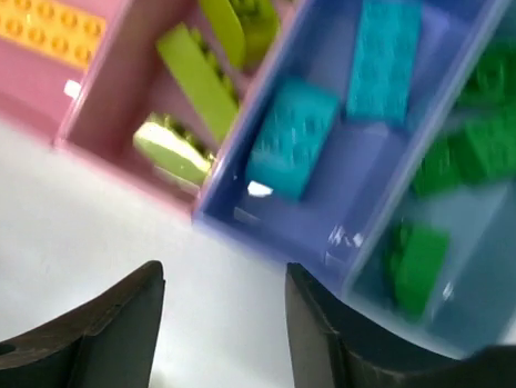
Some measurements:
The gripper's remaining advance to be level with the lime green brick at (191, 63) is thirteen centimetres.
Distance from the claw tips to the narrow pink bin at (90, 113) is estimated at twelve centimetres.
Centering the tool tip on the lime green brick at (191, 63) calls for a sideways translation of two centimetres left.
